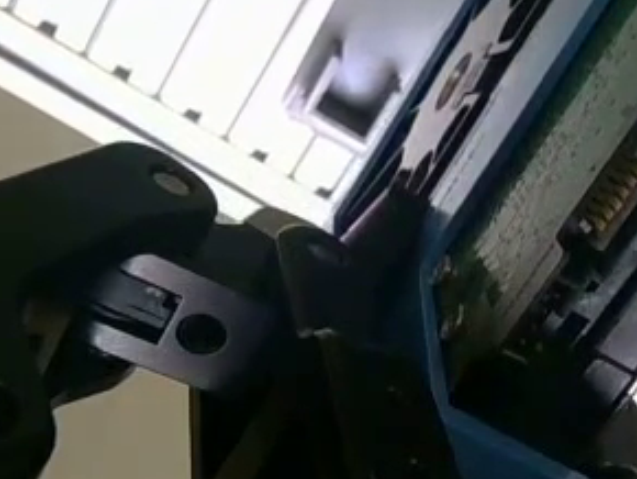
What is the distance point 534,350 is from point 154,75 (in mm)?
382

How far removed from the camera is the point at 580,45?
13.0 centimetres

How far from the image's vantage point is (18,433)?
72 millimetres

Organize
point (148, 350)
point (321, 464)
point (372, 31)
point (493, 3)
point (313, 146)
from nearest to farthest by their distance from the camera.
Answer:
point (321, 464), point (148, 350), point (493, 3), point (372, 31), point (313, 146)

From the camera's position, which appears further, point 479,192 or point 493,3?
point 493,3

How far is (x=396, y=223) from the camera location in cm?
15.0

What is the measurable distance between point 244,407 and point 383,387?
24mm

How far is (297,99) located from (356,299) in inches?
13.80

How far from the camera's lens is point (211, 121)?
0.47 metres

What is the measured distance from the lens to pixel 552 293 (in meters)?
0.12

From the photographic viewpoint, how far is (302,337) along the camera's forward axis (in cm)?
10.1

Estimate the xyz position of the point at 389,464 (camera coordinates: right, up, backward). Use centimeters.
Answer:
(0.7, -2.2, -8.3)

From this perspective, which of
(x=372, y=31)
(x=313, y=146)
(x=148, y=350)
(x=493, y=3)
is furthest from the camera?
(x=313, y=146)

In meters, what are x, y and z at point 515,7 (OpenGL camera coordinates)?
(0.038, 0.044, -0.166)

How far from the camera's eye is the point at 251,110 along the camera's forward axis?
1.545ft

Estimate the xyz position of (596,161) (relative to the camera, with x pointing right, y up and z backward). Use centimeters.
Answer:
(3.7, 1.0, -11.3)

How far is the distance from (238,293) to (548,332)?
0.136 ft

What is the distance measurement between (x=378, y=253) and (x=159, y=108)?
34.6 cm

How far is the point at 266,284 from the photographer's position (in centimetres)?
11.7

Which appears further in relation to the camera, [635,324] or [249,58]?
[249,58]

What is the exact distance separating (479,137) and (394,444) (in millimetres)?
73

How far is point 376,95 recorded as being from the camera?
1.486 ft

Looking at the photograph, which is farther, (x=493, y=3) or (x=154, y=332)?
(x=493, y=3)
